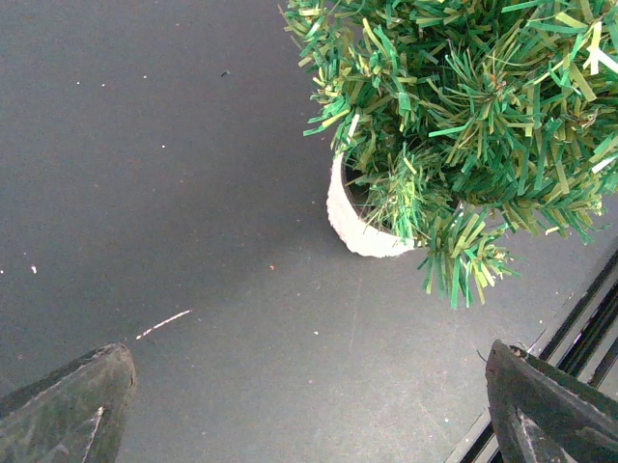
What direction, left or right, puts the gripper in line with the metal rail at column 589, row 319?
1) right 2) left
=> 1)
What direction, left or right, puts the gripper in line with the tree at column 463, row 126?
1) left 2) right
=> 2)
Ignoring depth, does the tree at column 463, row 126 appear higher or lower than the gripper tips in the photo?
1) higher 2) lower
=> 1)
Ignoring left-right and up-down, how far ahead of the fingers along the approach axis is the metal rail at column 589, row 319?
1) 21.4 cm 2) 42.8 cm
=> 1)
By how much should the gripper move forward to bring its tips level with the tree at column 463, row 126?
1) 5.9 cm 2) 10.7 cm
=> 1)
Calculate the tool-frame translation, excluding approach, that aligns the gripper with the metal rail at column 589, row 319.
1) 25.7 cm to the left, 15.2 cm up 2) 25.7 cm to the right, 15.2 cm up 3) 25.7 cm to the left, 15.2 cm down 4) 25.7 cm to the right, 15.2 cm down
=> 4)
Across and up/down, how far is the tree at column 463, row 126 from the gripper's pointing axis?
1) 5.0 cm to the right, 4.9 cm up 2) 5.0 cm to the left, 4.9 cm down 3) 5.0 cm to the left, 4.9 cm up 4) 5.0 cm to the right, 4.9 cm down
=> 1)
